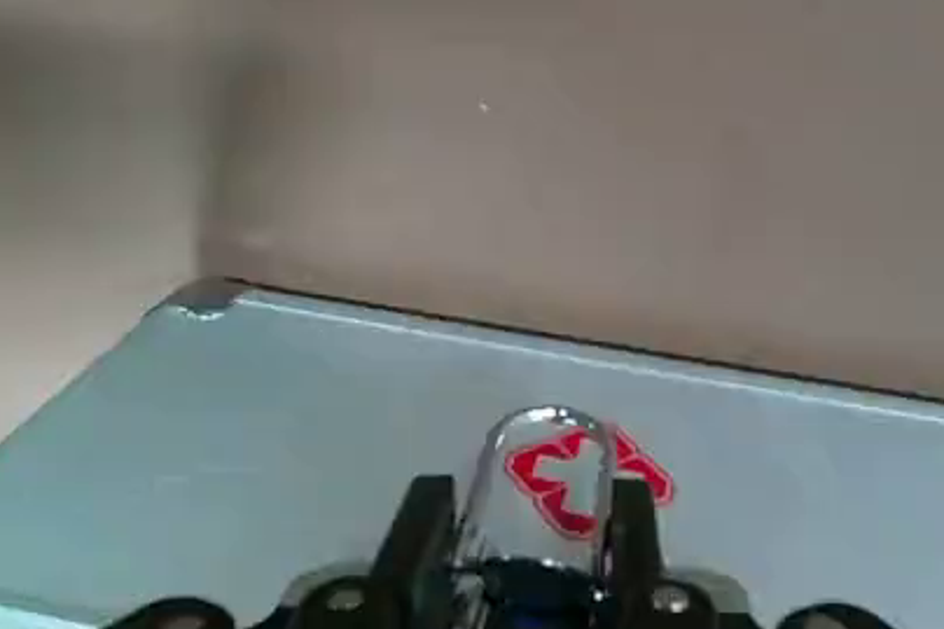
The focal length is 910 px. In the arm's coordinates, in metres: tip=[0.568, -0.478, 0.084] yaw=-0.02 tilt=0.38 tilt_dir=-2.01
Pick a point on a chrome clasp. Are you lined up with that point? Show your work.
Chrome clasp: pixel (545, 466)
Going straight down, the gripper lands at: (535, 526)
Gap right in the image ≈ -0.003 m
Gap up in the image ≈ -0.006 m, after correcting for the viewing angle (in raw pixels, the point is above the landing spot)
Image right, in the arm's axes = (cos(yaw), sin(yaw)) = (cos(-0.02), sin(-0.02)) = (1.000, -0.020)
Image up, in the arm's axes = (-sin(yaw), cos(yaw)) = (0.020, 1.000)
Move = gap right × image right + gap up × image up = -0.003 × (1.000, -0.020) + (-0.006) × (0.020, 1.000) = (-0.003, -0.006) m
Goal = tip + move = (0.568, -0.478) + (-0.003, -0.006) = (0.565, -0.484) m
Length of the move = √((-0.003)² + (-0.006)²) = 0.007 m
Lined up (within 0.02 m)? 0.007 < 0.02, so yes
